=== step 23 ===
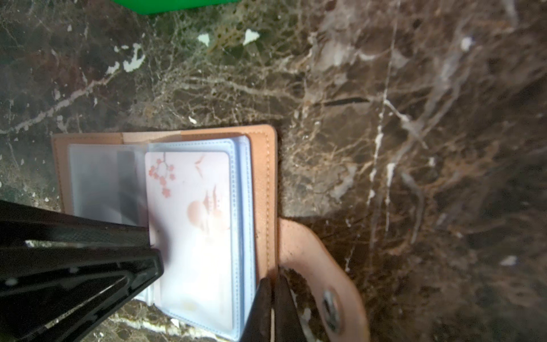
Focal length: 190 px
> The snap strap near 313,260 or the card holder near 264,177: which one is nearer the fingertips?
The snap strap.
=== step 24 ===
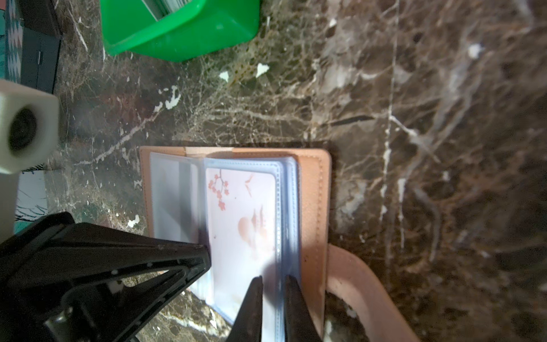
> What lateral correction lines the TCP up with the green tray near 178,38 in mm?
46 millimeters to the left.
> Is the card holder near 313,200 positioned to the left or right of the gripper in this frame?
Right.
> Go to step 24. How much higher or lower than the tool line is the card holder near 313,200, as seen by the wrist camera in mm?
39 millimeters up.
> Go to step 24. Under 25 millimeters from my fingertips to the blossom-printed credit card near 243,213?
No.
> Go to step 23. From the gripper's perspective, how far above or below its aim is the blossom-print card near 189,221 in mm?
24 millimeters up.
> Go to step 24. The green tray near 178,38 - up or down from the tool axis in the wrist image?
Up.
